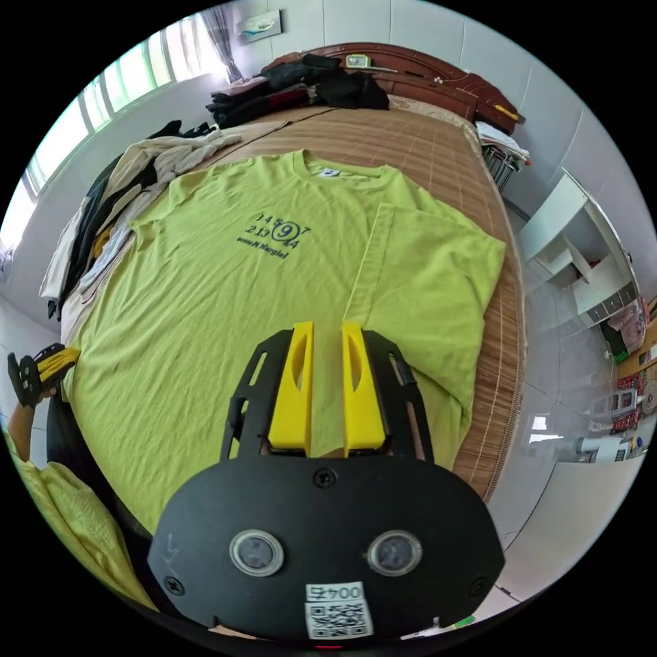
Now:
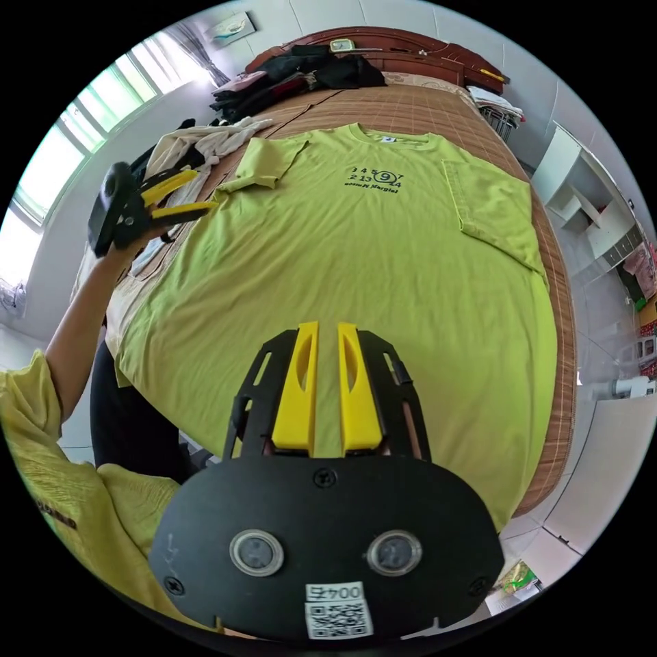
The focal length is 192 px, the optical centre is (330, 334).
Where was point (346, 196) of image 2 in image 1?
[228, 258]
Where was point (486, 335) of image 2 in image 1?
hidden
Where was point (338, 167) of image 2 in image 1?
[246, 212]
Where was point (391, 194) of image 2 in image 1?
[276, 260]
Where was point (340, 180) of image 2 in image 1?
[236, 232]
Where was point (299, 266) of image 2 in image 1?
[158, 348]
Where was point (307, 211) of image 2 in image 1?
[187, 275]
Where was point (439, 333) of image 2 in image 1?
hidden
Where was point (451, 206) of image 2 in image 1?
[351, 281]
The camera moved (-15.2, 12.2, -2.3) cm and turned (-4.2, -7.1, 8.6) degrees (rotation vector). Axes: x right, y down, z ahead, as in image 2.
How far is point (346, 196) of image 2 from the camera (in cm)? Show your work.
In image 1: (228, 258)
Lens distortion: too large to triangulate
Depth ~ 26.5 cm
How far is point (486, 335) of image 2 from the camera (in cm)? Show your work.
In image 1: hidden, so can't triangulate
Depth ~ 17.6 cm
